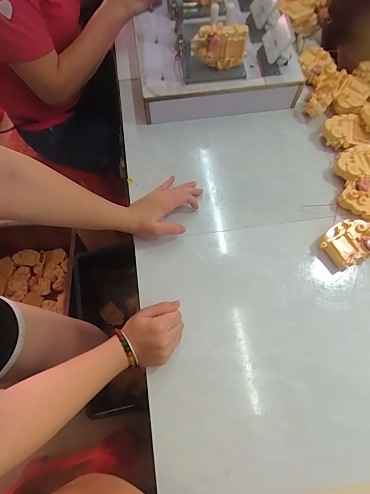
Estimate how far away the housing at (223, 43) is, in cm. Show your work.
Edges: (190, 45), (245, 45)
Real size: about 10.1 cm
Size in pixels = 245 - 190 = 55 px
Focal length: about 310 px
Distance from the camera = focal length * real size / size in pixels = 310 * 10.1 / 55 = 56.9 cm
